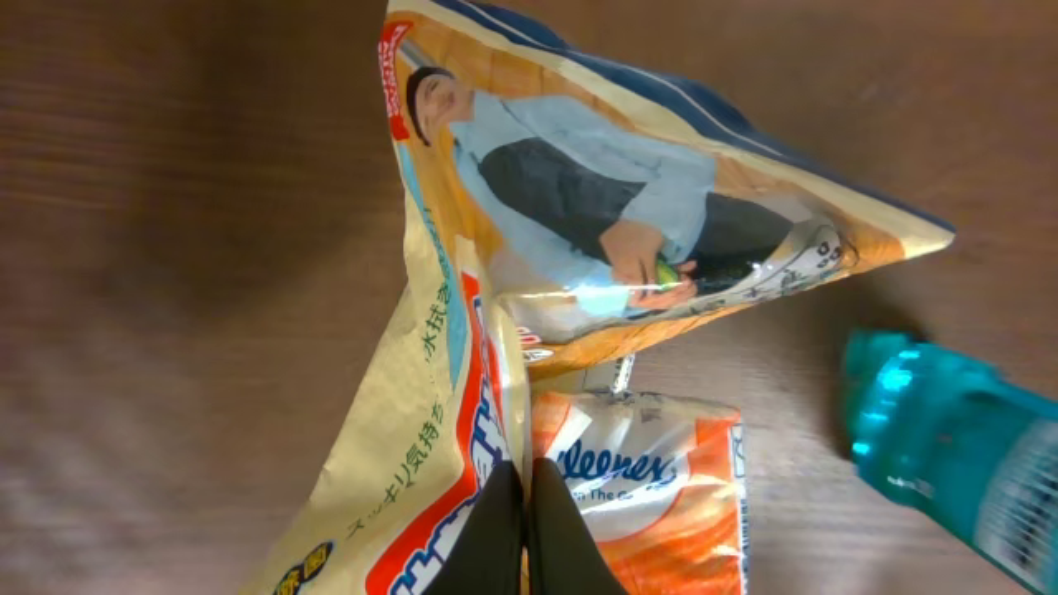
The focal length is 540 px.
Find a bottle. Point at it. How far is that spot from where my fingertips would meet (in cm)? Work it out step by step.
Where the fingertips would meet: at (525, 488), depth ≈ 9.5 cm
Bottle: at (953, 432), depth ≈ 22.4 cm
Forward = object depth − fingertip depth = 22.4 − 9.5 = 12.9 cm
Right of the fingertips ≈ 18.0 cm
Down from the fingertips ≈ 2.3 cm
Total distance = √(forward² + right² + down²) = √(12.9² + 18.0² + 2.3²) = 22.3 cm
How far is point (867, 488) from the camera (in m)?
0.288
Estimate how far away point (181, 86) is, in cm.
21.1
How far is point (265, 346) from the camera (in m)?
0.237
